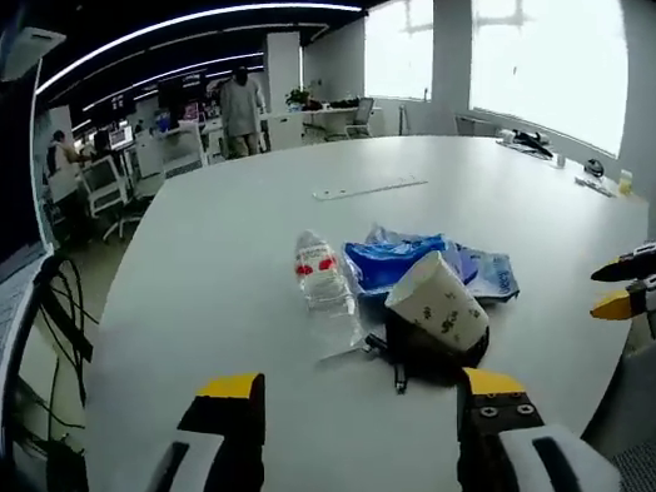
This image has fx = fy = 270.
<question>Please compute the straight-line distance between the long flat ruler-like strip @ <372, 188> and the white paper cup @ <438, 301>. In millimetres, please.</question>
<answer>Best guess: 441mm.</answer>
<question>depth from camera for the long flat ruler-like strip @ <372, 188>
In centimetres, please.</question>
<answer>The camera is 59.8cm from the long flat ruler-like strip @ <372, 188>.</answer>
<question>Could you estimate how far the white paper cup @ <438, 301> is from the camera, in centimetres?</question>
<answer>It's about 19.4cm away.</answer>
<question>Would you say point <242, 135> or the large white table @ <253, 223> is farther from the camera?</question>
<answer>Probably point <242, 135>.</answer>
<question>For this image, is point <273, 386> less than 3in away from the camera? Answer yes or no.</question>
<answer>no</answer>
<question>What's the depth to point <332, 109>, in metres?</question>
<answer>Approximately 3.247m.</answer>
